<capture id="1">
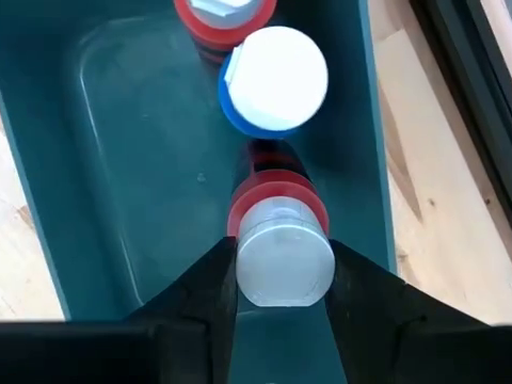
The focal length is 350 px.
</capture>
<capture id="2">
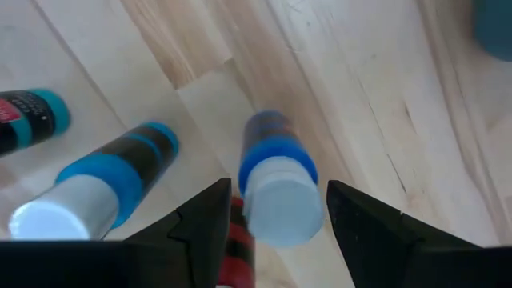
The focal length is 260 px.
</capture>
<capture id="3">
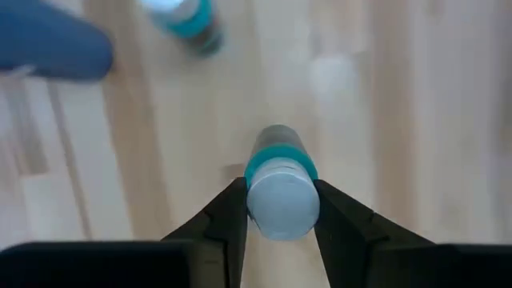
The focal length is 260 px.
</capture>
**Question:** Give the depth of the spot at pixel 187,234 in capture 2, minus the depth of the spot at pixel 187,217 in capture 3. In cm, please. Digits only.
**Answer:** -17.5

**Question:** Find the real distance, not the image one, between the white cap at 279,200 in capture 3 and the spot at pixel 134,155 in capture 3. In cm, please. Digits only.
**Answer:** 17.8

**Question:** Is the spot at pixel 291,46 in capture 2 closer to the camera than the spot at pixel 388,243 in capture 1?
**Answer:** no

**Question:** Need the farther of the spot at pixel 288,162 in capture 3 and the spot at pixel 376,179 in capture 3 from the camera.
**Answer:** spot at pixel 376,179 in capture 3

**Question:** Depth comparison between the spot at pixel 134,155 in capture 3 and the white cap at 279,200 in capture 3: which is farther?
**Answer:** spot at pixel 134,155 in capture 3

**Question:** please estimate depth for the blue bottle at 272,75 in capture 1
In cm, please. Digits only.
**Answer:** 9.3

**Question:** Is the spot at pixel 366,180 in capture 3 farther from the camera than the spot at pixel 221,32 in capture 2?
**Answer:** yes

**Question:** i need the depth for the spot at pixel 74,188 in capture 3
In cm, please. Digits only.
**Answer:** 22.9

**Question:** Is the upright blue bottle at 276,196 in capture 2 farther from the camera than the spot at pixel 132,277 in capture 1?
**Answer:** no

